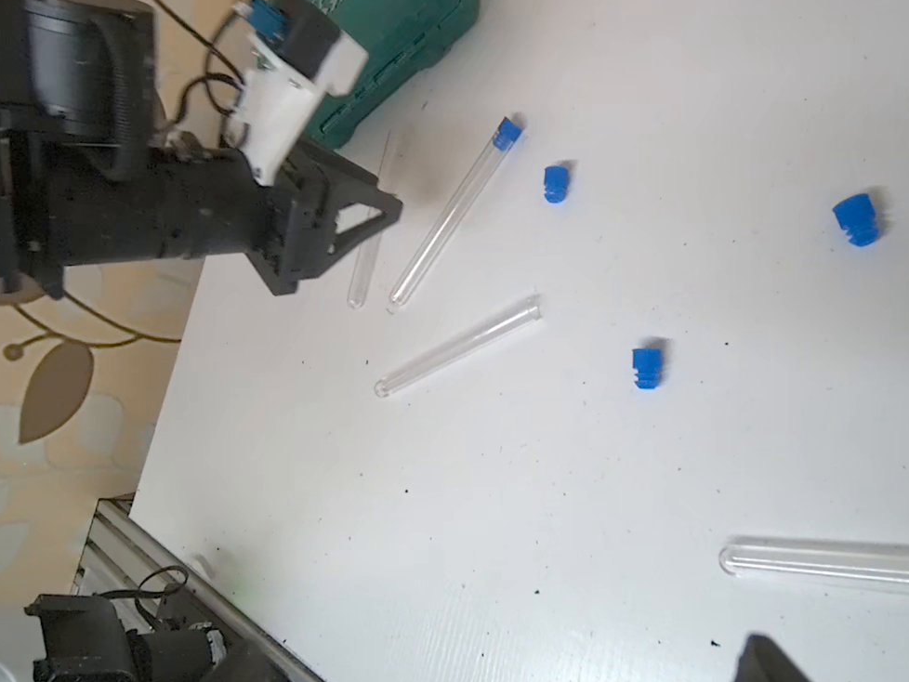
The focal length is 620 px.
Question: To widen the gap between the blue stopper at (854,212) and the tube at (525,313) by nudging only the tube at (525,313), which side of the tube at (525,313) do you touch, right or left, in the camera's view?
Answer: Right

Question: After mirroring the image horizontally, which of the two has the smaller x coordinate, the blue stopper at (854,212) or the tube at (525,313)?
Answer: The blue stopper

